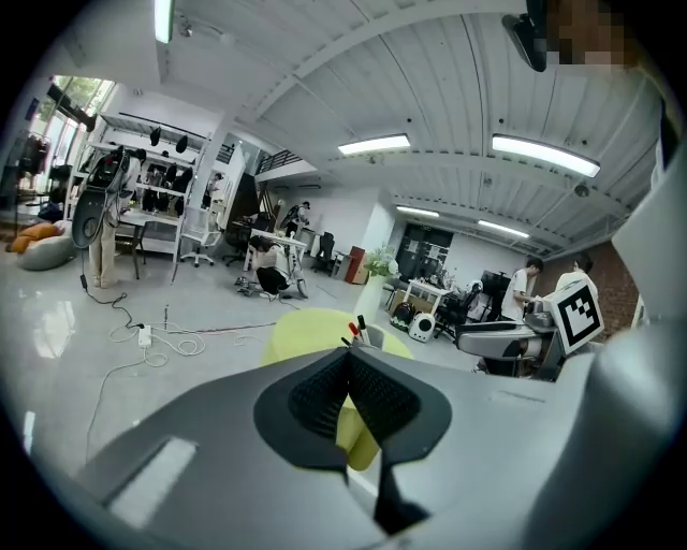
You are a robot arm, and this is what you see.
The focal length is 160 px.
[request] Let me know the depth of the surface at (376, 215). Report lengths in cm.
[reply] 435 centimeters or so.
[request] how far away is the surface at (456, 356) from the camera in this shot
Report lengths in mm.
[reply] 1915 millimeters.
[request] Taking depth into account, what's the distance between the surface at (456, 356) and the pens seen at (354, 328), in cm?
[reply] Around 241 centimeters.
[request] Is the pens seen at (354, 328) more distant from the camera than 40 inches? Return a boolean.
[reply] False
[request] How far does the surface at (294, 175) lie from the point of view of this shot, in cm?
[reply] Somewhere near 462 centimeters.
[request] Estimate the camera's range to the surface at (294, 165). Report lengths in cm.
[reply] Around 441 centimeters.
